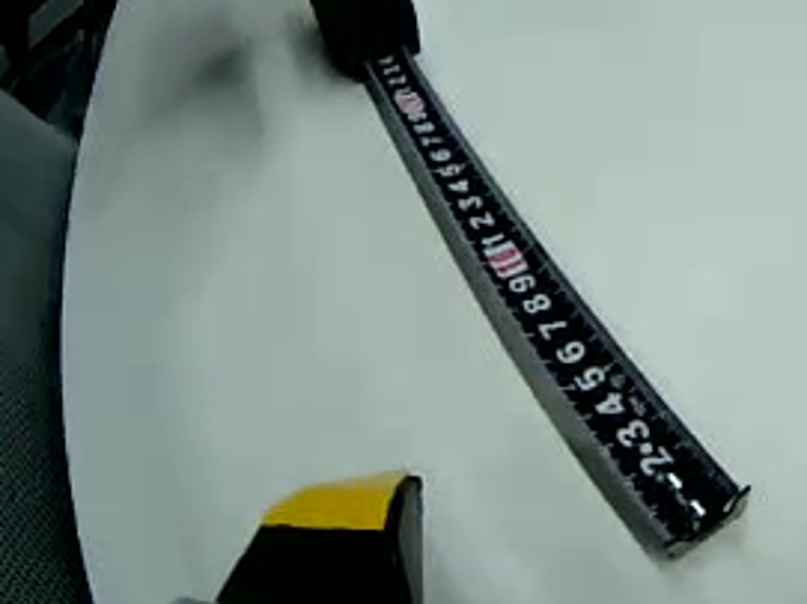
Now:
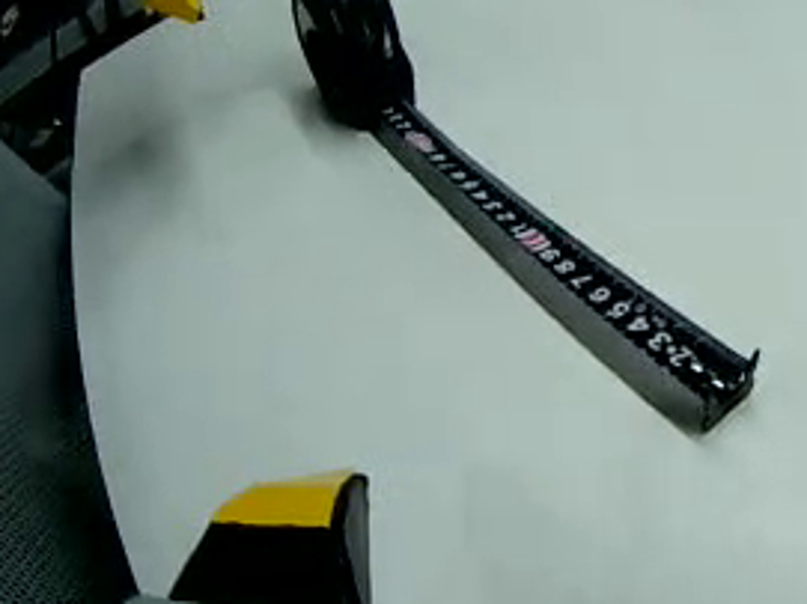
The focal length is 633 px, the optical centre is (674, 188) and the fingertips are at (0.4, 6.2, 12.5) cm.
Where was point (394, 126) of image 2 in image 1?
[387, 81]
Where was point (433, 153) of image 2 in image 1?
[420, 121]
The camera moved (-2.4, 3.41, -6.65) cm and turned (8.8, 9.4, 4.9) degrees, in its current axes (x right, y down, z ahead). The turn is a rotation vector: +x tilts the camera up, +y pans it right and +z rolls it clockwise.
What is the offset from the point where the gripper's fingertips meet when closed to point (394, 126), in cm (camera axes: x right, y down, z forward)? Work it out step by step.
In image 1: (387, 81)
Lens distortion: large, but it has little effect on this depth
Without the rotation = (387, 81) rotated by (-8.8, -9.4, -4.9) degrees = (250, 205)
Parallax in x = 250 - 394 = -144 px
Pixels from centre = 250 - 674 = -424 px
Depth = (focal length * move right - pixels from centre * move ahead) / parallax = (633 * (-2.4) - (-424) * (-6.65)) / (-144) = (-1519.2 - 2819.6) / (-144) = -4338.8 / (-144) = 30.1 cm
Right of the camera ≈ -14.3 cm
Down from the camera ≈ -3.2 cm
Offset = (right, down, depth) - fingertips = (-14.3, -3.2, 30.1) - (0.4, 6.2, 12.5) = (-14.7, -9.4, 17.6) cm
Is that point where the fingertips would close? no
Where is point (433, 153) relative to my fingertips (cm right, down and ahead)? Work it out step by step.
In image 1: (420, 121)
Lens distortion: large, but it has little effect on this depth
Without the rotation = (420, 121) rotated by (-8.8, -9.4, -4.9) degrees = (289, 246)
Parallax in x = 289 - 433 = -144 px
Pixels from centre = 289 - 674 = -385 px
Depth = (focal length * move right - pixels from centre * move ahead) / parallax = (633 * (-2.4) - (-385) * (-6.65)) / (-144) = (-1519.2 - 2560.25) / (-144) = -4079.45 / (-144) = 28.3 cm
Right of the camera ≈ -11.3 cm
Down from the camera ≈ -1.7 cm
Offset = (right, down, depth) - fingertips = (-11.3, -1.7, 28.3) - (0.4, 6.2, 12.5) = (-11.7, -7.9, 15.8) cm
Is that point where the fingertips would close? no
